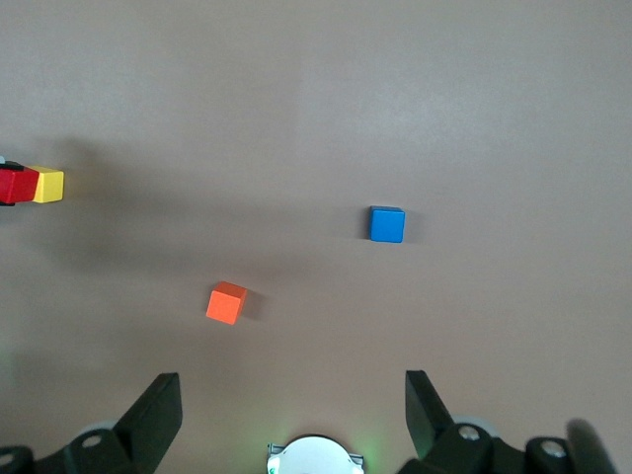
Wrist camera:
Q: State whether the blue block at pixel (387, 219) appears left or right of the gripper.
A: Right.
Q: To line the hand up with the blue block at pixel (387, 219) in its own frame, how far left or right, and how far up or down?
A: Right: 12.1 cm; up: 3.9 cm.
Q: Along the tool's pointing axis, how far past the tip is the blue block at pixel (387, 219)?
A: About 43.0 cm.
